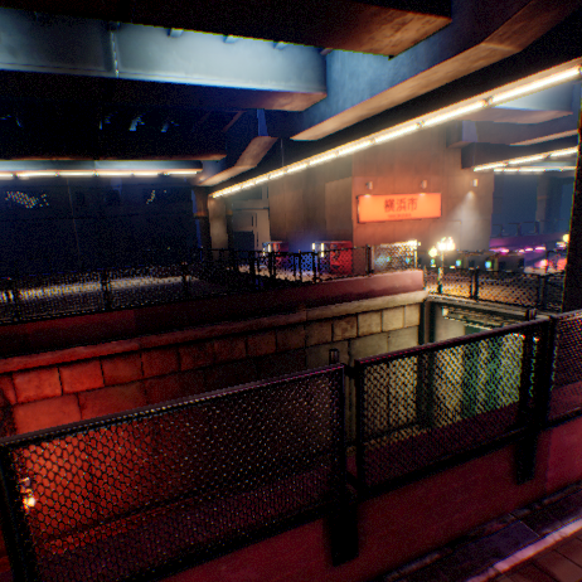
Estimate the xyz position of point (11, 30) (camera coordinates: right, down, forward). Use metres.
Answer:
(-7.38, -6.80, 10.76)

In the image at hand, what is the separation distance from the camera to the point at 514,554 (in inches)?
154

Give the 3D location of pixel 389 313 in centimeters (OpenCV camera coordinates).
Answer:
(408, 100, 1715)

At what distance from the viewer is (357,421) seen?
3.07 meters

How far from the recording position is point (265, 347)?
14612 mm

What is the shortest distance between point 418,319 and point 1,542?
17147 mm

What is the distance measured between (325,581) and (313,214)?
90.1ft

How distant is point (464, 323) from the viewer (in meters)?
18.1

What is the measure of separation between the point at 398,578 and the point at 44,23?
14544 mm

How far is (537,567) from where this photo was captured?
3754 millimetres

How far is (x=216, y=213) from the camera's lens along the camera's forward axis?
3508 centimetres

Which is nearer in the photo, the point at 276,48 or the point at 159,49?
the point at 159,49

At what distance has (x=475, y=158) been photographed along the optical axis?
92.2 feet

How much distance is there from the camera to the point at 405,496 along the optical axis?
367cm

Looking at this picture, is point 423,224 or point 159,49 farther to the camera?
point 423,224

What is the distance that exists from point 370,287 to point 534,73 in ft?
27.9

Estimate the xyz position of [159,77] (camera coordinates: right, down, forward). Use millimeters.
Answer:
(-4032, -6407, 12578)

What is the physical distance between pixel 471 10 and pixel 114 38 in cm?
939

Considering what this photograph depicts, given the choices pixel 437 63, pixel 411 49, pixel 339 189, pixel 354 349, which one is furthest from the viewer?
pixel 339 189

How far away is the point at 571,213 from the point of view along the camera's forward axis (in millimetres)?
9850

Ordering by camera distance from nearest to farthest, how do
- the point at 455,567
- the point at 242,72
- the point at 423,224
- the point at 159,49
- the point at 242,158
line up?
the point at 455,567 → the point at 159,49 → the point at 242,72 → the point at 242,158 → the point at 423,224

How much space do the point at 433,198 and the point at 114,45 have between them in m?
21.9

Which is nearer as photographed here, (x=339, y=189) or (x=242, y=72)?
(x=242, y=72)
